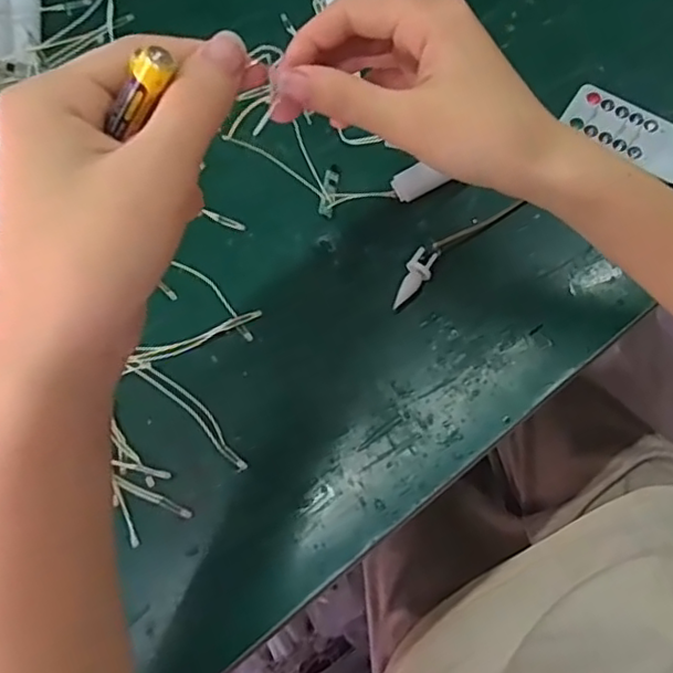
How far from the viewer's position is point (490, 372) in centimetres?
36.0

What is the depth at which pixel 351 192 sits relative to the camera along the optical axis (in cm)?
40.4

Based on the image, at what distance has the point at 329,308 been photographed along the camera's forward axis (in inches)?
15.62

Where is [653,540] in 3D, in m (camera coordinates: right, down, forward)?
(0.256, 0.165, 0.518)

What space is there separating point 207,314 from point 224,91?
0.205 meters

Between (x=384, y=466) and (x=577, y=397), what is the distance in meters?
0.320

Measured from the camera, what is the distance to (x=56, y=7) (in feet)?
1.646

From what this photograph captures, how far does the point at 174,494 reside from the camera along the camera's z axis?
38.1 centimetres

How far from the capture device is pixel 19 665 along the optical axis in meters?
0.250

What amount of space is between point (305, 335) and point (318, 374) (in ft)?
0.080

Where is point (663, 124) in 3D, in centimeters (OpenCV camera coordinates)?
(20.0, -13.0, 36.9)

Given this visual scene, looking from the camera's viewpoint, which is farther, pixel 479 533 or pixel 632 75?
pixel 479 533

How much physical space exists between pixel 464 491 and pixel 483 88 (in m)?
0.479

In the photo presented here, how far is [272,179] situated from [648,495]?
0.392 m

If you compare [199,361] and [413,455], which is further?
[199,361]

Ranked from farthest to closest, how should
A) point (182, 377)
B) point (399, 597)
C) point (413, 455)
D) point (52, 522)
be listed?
point (399, 597), point (182, 377), point (413, 455), point (52, 522)

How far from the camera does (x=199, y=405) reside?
0.392 m

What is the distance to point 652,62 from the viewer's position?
39.1 centimetres

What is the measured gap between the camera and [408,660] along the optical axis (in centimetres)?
58.5

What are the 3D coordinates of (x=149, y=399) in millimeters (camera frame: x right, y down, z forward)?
(-99, 32, 396)

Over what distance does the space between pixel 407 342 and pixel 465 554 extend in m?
0.331

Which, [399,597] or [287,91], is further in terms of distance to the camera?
[399,597]

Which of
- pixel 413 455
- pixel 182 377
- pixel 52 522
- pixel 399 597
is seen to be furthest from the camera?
pixel 399 597
